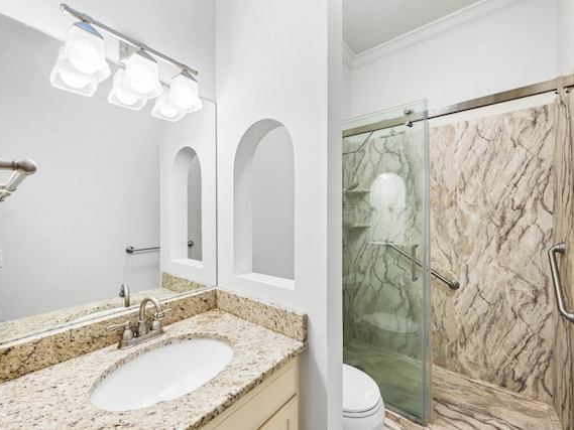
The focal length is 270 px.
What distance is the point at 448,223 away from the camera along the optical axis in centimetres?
218

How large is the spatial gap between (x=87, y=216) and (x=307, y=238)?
852mm

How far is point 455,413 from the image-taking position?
1740 millimetres

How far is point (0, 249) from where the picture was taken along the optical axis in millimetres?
834

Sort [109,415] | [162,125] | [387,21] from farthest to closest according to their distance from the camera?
[387,21]
[162,125]
[109,415]

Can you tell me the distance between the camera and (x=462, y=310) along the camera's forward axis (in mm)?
2122

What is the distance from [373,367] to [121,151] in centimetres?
210

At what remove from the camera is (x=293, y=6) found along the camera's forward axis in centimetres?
110

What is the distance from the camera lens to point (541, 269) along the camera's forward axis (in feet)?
6.09

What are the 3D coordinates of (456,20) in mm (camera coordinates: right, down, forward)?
(1284, -1478, 2069)

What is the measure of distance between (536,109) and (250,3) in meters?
1.96

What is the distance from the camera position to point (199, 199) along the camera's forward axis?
1433mm

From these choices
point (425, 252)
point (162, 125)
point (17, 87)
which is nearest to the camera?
point (17, 87)

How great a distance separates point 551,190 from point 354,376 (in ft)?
5.78

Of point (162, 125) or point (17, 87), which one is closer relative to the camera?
point (17, 87)

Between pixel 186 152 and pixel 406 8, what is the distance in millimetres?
1932

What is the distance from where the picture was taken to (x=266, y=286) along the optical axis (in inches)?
47.4

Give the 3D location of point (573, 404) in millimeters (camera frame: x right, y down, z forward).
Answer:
(1490, 987, 1427)

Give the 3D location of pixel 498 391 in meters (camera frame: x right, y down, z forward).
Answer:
(1.51, 1.26, 1.95)

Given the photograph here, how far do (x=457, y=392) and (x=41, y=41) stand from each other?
9.62 ft

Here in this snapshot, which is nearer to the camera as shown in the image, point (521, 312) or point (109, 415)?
point (109, 415)

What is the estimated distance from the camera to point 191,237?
141 centimetres
